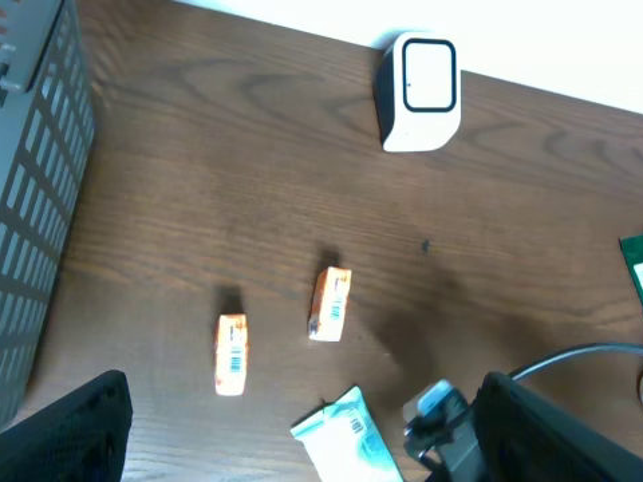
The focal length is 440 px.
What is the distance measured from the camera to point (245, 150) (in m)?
0.513

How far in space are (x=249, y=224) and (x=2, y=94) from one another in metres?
0.282

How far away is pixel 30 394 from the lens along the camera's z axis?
397mm

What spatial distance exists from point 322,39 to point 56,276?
0.434 meters

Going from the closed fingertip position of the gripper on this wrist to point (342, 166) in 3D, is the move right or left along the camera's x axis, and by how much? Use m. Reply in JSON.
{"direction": "right", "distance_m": 0.031}

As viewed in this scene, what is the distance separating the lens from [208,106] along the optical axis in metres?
0.511

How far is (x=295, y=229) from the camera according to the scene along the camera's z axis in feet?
1.673

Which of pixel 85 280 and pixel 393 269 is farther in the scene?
pixel 393 269

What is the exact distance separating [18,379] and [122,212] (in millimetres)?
190

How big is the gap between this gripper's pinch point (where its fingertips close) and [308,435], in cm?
40.8

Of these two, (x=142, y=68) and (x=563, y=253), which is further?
(x=563, y=253)

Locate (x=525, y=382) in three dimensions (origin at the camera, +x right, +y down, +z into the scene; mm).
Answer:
(255, 177, 556)

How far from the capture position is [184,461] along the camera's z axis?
1.392 feet

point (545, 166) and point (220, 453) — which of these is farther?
point (545, 166)

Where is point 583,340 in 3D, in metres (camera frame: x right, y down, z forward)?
(0.348, 0.133, 0.595)

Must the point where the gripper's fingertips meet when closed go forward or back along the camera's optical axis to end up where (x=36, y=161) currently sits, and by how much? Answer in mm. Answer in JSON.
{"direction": "forward", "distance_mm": 180}

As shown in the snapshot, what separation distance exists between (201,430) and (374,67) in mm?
495

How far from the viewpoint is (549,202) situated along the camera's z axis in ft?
2.062

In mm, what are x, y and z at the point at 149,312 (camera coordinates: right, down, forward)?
(-180, 75, 443)

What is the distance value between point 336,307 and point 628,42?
1.647 feet

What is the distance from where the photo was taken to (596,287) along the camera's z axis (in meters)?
0.621

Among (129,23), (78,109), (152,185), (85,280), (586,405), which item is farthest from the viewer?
(586,405)

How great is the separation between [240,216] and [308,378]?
0.196 meters

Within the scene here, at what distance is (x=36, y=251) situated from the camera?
0.309 metres

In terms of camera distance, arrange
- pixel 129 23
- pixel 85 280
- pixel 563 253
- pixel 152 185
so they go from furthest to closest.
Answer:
1. pixel 563 253
2. pixel 129 23
3. pixel 152 185
4. pixel 85 280

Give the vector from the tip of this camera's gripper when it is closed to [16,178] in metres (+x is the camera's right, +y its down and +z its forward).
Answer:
(-0.175, -0.071, 0.152)

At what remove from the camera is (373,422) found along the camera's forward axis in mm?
479
